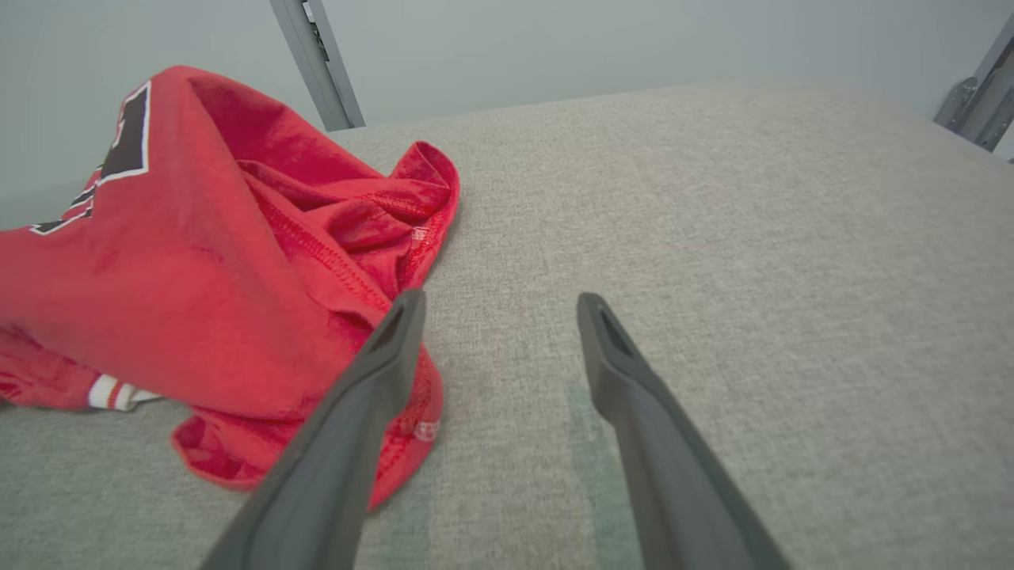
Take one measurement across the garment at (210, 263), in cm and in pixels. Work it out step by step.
Physical size: about 12.9 cm
Edge pixels: (159, 393), (275, 100)
Size in the image = sqrt((275 - 159)^2 + (393 - 100)^2) = 315 px
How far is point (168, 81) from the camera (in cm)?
15.5
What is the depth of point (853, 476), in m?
0.104
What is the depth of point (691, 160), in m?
0.220
